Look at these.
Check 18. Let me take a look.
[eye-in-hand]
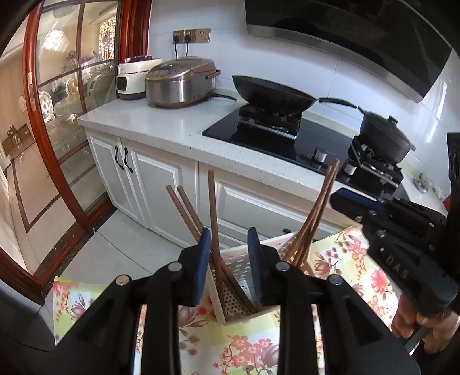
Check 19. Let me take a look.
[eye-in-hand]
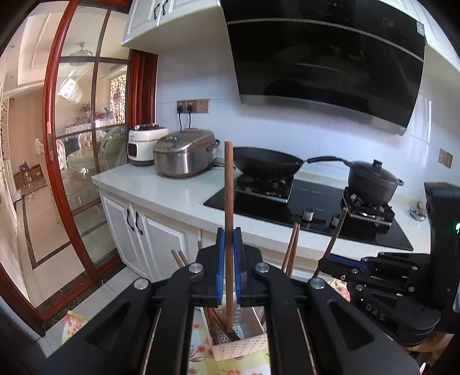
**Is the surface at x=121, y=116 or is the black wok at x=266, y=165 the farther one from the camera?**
surface at x=121, y=116

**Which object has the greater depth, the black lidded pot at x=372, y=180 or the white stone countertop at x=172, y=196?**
white stone countertop

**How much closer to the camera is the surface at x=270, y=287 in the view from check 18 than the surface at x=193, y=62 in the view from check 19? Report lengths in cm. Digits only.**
87.1

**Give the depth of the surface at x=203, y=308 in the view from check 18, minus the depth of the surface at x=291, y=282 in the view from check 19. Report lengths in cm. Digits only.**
18.9

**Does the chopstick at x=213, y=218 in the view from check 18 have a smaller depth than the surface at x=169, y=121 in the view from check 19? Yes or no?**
yes

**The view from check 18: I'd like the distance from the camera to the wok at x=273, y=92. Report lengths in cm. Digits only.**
43.7

